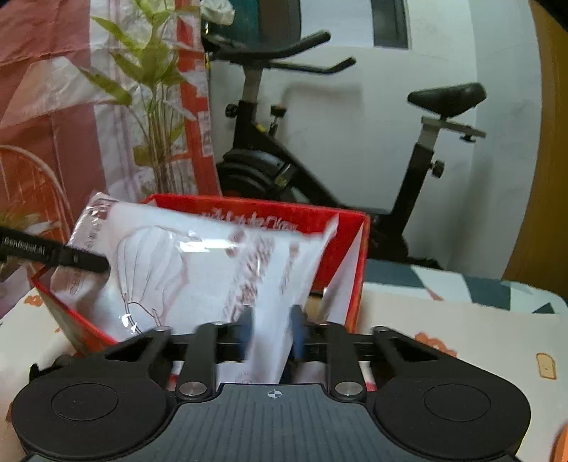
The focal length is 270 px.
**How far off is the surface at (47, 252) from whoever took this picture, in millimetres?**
approx. 144 millimetres

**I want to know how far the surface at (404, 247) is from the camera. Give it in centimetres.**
approx. 81.6 centimetres

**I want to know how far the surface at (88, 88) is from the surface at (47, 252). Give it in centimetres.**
approx. 45.8 centimetres

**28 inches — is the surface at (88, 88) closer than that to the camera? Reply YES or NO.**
YES

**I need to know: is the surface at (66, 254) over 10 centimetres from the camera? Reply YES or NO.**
YES

